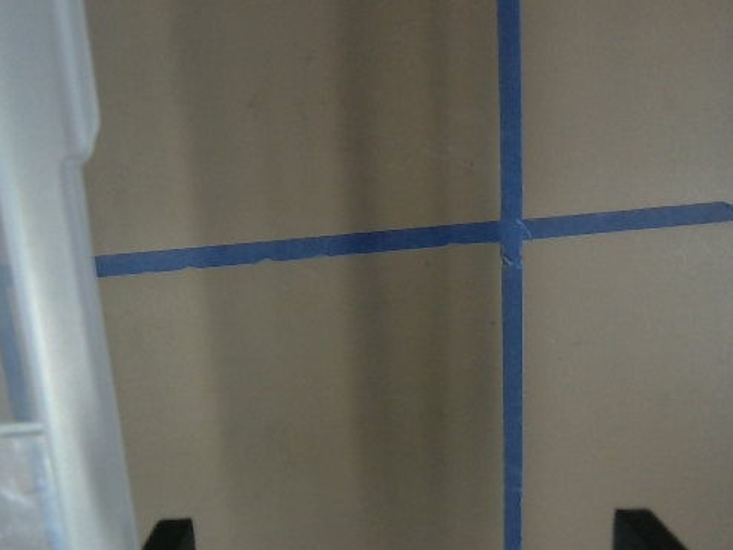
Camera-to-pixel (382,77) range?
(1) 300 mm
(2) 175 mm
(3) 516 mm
1
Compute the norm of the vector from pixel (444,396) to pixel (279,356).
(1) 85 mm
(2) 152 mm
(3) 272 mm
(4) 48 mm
1
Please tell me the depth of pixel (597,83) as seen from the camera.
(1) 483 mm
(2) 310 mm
2
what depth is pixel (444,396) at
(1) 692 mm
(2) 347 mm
2
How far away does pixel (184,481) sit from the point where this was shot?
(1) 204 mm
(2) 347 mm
2
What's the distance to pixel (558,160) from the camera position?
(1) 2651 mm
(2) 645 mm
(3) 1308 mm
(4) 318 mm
4
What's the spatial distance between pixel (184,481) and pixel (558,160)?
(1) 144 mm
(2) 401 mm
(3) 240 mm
3
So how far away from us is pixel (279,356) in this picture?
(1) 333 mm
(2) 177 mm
1
